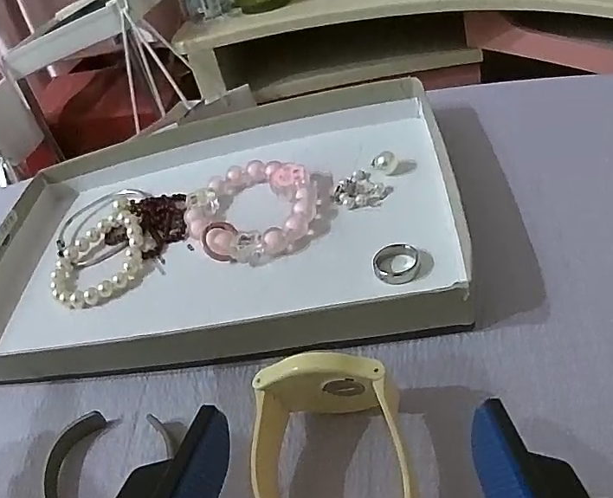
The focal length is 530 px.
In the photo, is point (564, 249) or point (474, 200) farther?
point (474, 200)

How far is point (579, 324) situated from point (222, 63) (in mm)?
589

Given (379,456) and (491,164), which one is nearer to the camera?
(379,456)

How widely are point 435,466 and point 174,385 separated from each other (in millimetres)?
118

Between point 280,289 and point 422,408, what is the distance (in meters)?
0.094

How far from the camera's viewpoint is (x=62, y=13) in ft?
2.531

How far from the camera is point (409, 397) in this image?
192mm

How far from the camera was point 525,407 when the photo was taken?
6.89 inches

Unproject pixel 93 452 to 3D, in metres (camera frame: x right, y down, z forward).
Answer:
(-0.095, 0.087, 0.209)

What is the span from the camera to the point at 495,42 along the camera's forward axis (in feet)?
2.034

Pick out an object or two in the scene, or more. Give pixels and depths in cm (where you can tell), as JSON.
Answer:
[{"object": "silver cuff bangle", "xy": [56, 466]}, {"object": "silver ring", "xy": [398, 264]}, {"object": "shallow grey tray", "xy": [197, 355], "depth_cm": 22.2}, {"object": "white pearl bracelet", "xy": [98, 271]}, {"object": "dark red bracelet", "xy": [163, 223]}, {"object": "pink bead bracelet", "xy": [258, 223]}]

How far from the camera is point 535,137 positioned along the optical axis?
29.5 cm

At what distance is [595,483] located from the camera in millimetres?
145

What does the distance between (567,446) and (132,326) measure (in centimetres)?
20.7

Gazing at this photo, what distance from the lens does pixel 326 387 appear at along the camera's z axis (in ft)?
0.575

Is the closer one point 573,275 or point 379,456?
point 379,456

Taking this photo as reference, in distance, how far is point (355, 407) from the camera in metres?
0.186

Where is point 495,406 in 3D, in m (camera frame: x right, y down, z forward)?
(0.040, 0.034, 0.106)
